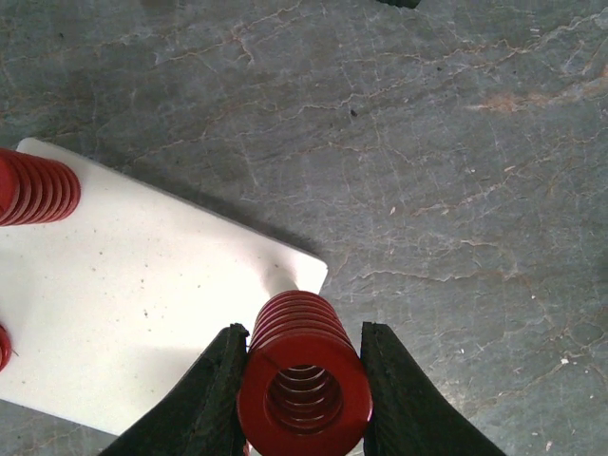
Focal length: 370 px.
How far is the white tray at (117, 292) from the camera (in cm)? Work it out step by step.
True size ≈ 12.3 cm
Opposite edges: (80, 422), (177, 199)
Size in pixels = √((177 - 80)² + (422 - 199)²) = 243 px
Distance from the camera = focal length · true size / size in pixels = 370 · 12.3 / 243 = 18.7 cm
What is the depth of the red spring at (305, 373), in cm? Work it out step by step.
True size ≈ 2.6 cm
Opposite edges: (245, 373), (365, 373)
Size in pixels = 365 - 245 = 120 px
Distance from the camera = focal length · true size / size in pixels = 370 · 2.6 / 120 = 8.0 cm
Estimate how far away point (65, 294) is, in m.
0.179
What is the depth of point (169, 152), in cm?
19.5
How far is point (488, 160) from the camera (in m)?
0.221
